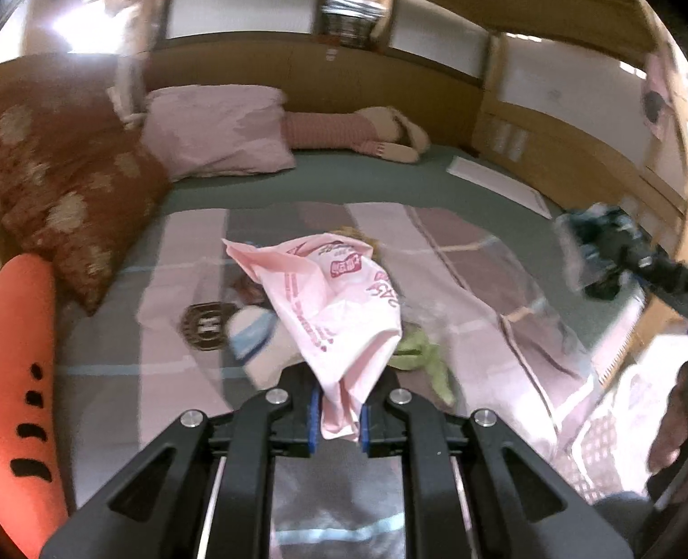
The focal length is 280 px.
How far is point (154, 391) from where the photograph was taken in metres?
0.245

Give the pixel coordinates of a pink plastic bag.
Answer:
(334, 295)

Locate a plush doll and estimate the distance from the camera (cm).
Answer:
(357, 129), 98.9 cm

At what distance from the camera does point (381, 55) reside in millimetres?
1074

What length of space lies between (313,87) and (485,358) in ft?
4.353

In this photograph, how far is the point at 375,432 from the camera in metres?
0.065

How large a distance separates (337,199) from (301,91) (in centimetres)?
83.9

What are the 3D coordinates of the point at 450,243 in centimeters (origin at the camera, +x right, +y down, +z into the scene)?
(24.0, -8.0, 58.6)

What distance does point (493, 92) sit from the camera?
127.8 cm

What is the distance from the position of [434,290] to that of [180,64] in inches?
53.53

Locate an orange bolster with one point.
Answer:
[20, 368]

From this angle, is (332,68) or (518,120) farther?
(518,120)

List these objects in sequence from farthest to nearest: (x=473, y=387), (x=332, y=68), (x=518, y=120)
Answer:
(x=518, y=120)
(x=332, y=68)
(x=473, y=387)

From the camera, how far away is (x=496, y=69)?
1.168 m

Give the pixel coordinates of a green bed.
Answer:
(347, 178)

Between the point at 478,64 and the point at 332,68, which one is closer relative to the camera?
the point at 332,68

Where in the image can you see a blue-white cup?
(253,337)

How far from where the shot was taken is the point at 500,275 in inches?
20.47

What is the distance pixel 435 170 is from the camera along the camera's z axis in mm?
1024

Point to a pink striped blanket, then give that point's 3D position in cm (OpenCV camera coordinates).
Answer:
[460, 265], at (23.8, -2.9, 52.8)

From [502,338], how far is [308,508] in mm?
372

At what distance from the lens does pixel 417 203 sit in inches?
28.85

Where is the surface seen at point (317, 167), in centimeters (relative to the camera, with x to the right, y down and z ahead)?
(-8.2, -35.4, 82.7)
